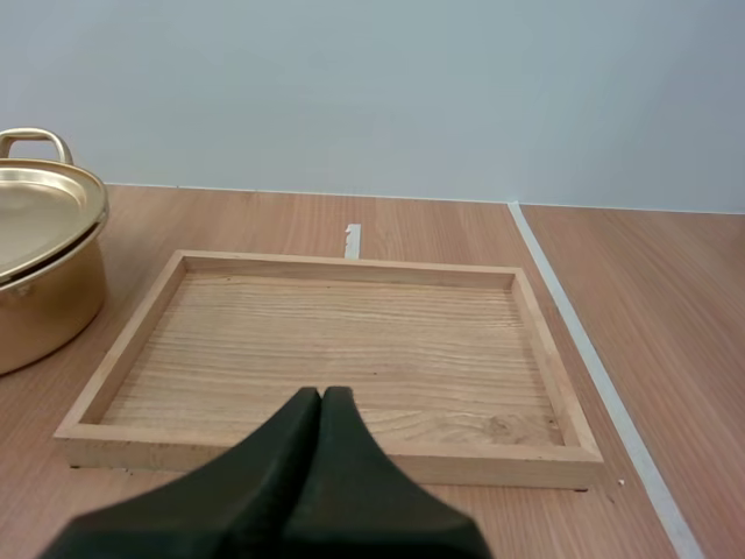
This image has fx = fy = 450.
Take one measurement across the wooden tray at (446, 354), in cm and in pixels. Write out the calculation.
Physical span: about 26.0 cm
Edge pixels: (105, 356), (568, 380)
Span in the image = sqrt((568 - 105)^2 + (380 - 356)^2) = 464 px
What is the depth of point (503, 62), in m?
0.385
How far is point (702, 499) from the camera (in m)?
0.225
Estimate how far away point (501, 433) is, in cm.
24.1
